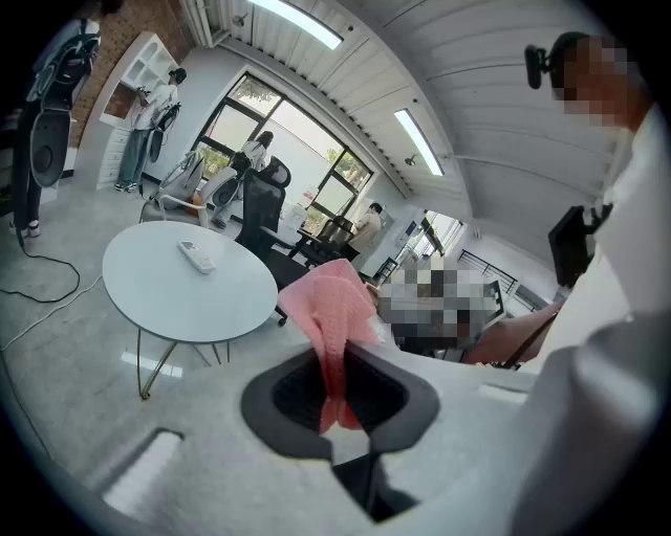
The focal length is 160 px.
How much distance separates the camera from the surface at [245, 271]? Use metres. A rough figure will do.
0.5 meters.
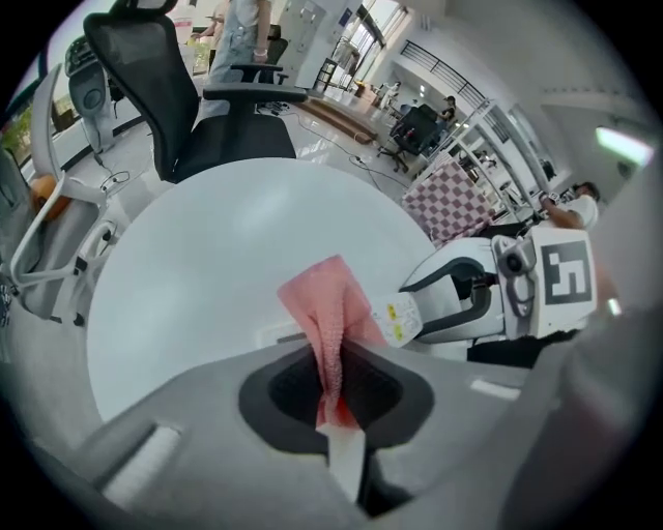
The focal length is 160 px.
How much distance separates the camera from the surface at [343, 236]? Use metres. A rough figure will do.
0.2 meters.
